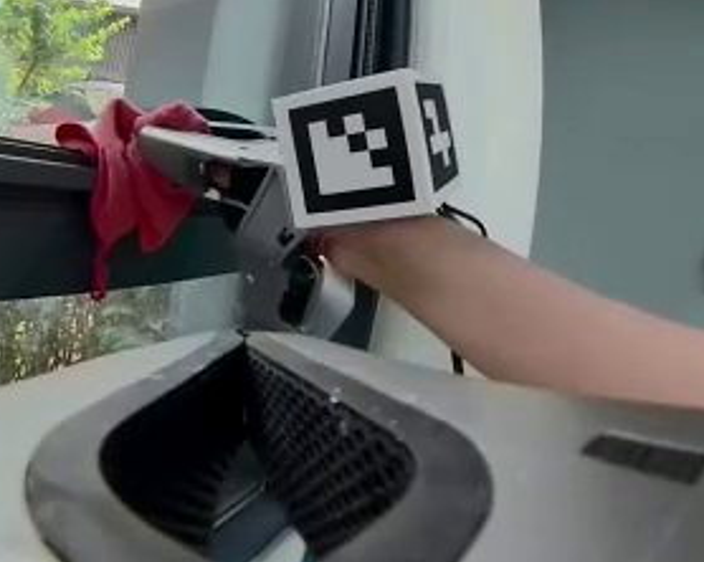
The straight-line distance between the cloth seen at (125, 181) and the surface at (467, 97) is 21.8 inches.
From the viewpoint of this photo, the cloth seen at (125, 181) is 8.5 inches away.
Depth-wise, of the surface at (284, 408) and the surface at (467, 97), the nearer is the surface at (284, 408).
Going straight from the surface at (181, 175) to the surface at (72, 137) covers 4.0 inches.
